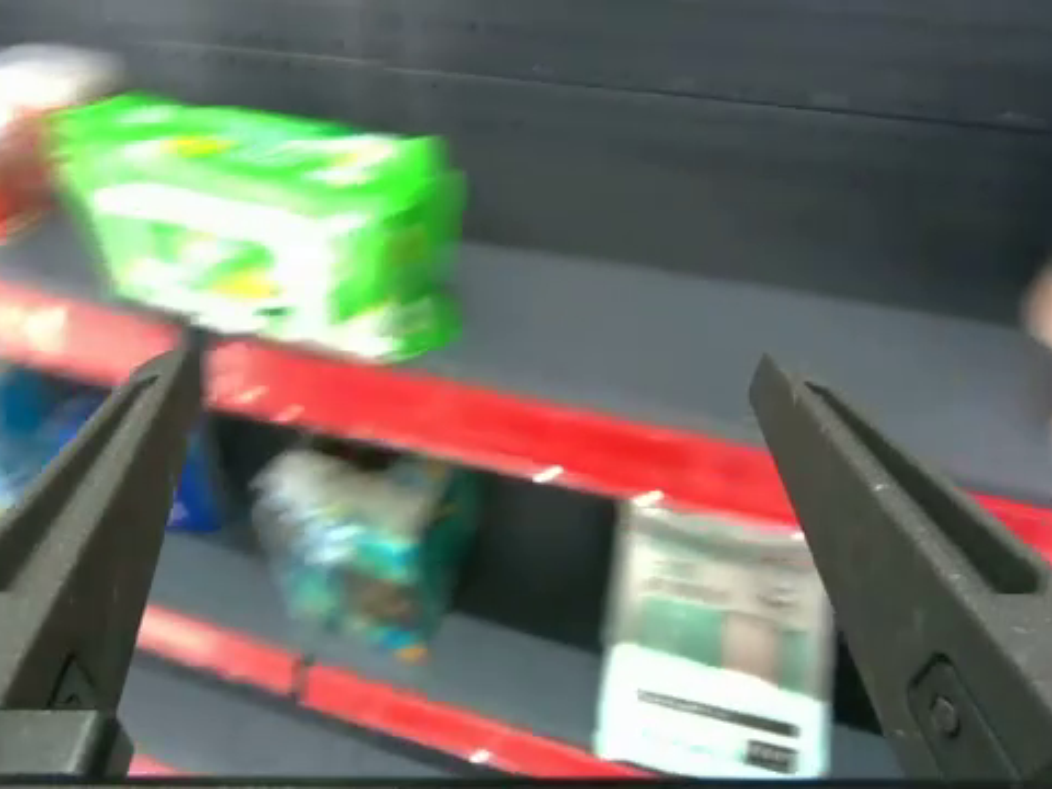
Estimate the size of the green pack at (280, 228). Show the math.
True size ≈ 20.1 cm
Edges: (73, 196), (447, 255)
Apparent size = √((447 − 73)² + (255 − 196)²) = 379 px
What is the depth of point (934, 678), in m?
0.083
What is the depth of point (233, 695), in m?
1.012
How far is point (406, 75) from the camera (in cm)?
59.0
